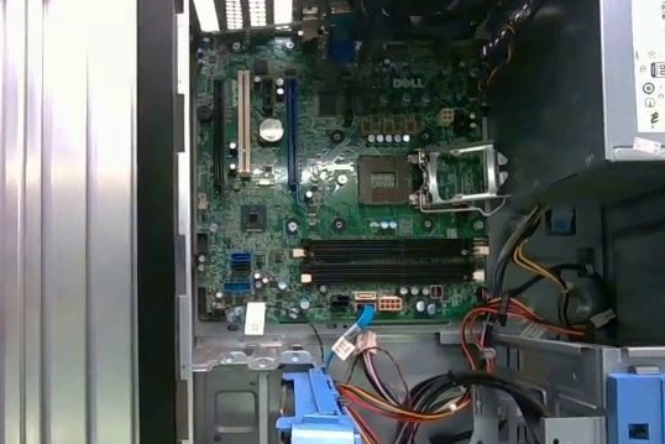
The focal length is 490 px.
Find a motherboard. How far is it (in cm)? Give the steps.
Location: (338, 156)
Endpoints: (343, 40), (343, 319)
Span in the image = 319 − 40 = 279 px
Actual span ≈ 22.9 cm
Distance = focal length × actual span / span in the image = 490 × 22.9 / 279 = 40.2 cm
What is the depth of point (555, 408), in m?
0.31
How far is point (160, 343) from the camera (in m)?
0.25
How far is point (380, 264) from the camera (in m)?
0.41
